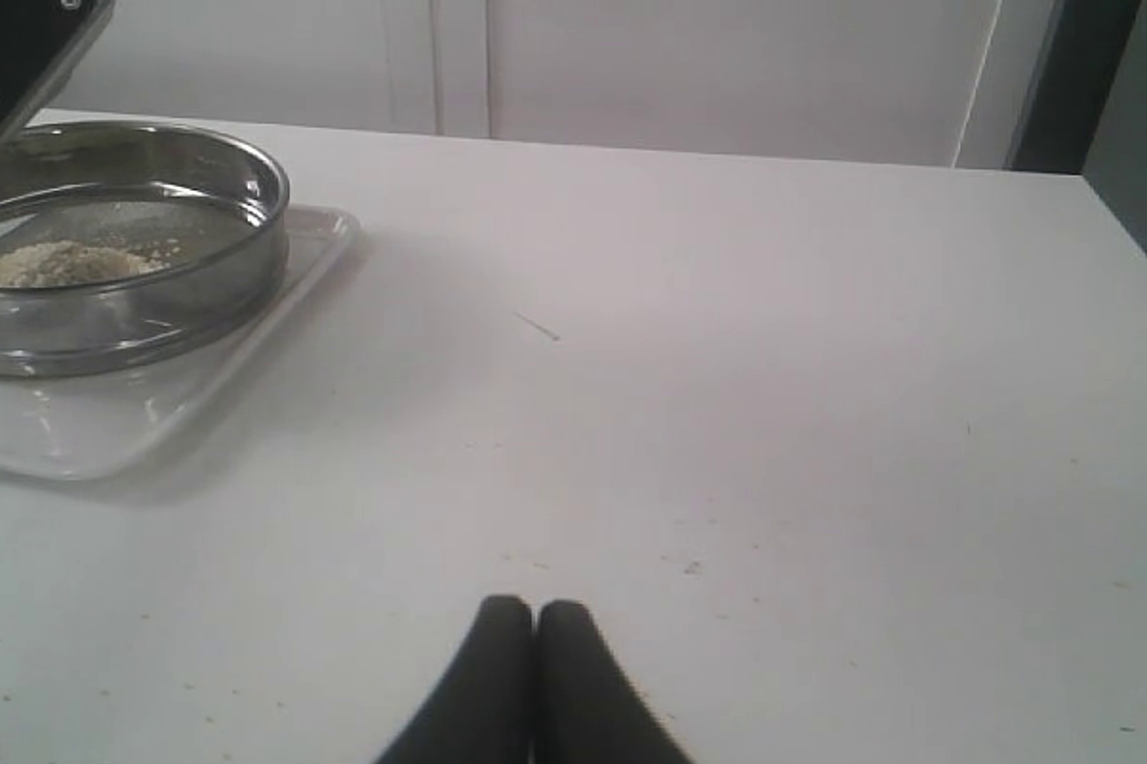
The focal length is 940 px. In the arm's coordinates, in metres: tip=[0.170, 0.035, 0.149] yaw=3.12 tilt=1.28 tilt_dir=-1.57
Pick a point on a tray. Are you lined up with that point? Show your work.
Tray: pixel (90, 427)
Spot straight below the gripper: below the image
Gap right in the image ≈ -0.199 m
Gap up in the image ≈ 0.251 m
Image right, in the arm's axes = (cos(yaw), sin(yaw)) = (cos(3.12), sin(3.12)) = (-1.000, 0.022)
Image up, in the arm's axes = (-sin(yaw), cos(yaw)) = (-0.022, -1.000)
Move = gap right · image right + gap up · image up = -0.199 · (-1.000, 0.022) + 0.251 · (-0.022, -1.000) = (0.193, -0.255) m
Goal = tip + move = (0.170, 0.035) + (0.193, -0.255) = (0.363, -0.220) m
Length of the move = √(0.193² + (-0.255)²) = 0.320 m
Lined up (within 0.02 m)? 0.320 ≥ 0.02, so no
